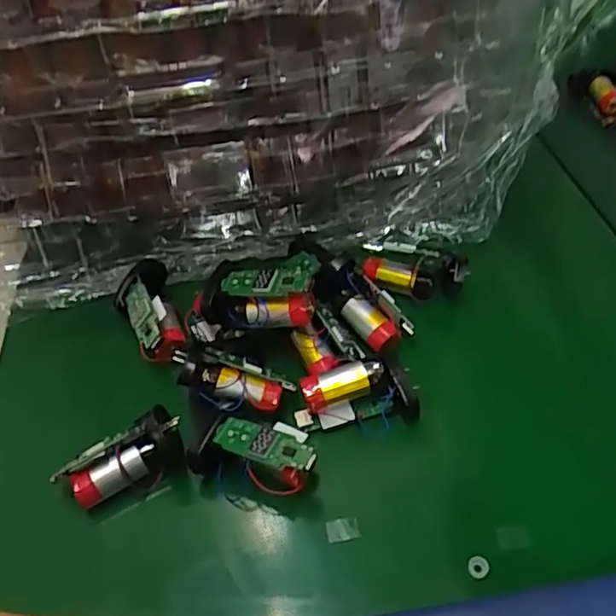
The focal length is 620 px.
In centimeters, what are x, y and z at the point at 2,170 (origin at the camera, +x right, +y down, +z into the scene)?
(-14.2, -6.4, 28.6)

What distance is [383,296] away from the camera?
300 mm

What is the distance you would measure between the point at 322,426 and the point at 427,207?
0.14m

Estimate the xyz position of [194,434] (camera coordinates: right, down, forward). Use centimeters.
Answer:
(-4.7, 5.2, 25.4)

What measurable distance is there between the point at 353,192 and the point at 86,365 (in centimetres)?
18.7

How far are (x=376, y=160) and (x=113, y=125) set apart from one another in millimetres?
125

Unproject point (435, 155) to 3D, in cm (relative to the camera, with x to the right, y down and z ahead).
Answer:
(6.4, -7.6, 30.9)

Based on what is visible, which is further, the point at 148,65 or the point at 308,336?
the point at 308,336

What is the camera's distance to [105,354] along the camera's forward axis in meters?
0.36

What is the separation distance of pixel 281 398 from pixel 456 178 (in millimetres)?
149

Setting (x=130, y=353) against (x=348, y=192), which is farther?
(x=130, y=353)

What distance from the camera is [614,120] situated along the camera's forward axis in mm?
423

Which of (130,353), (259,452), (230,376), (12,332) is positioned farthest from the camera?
(130,353)

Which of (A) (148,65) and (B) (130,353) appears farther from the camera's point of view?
(B) (130,353)

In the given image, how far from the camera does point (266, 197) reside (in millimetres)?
326

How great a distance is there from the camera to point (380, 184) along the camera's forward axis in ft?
1.04

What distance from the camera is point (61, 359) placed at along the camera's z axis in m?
0.36

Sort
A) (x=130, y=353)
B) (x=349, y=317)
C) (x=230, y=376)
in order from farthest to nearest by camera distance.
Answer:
(x=130, y=353), (x=349, y=317), (x=230, y=376)

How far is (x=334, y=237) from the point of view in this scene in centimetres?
34.0

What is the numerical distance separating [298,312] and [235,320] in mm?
32

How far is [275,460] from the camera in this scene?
9.40 inches

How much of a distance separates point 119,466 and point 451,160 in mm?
214

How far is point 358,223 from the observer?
33.4cm
